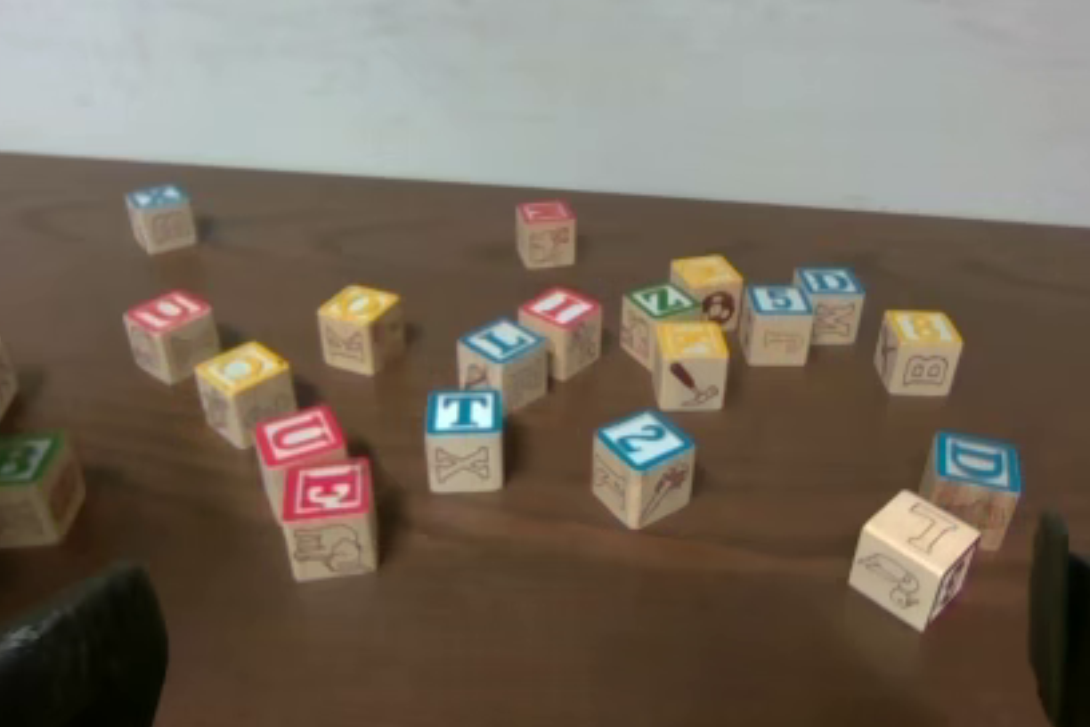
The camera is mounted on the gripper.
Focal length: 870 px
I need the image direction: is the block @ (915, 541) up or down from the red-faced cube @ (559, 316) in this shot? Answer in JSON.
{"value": "down"}
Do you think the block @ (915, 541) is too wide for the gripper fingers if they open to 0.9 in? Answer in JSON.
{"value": true}
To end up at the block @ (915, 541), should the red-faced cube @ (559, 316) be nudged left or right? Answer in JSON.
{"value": "right"}
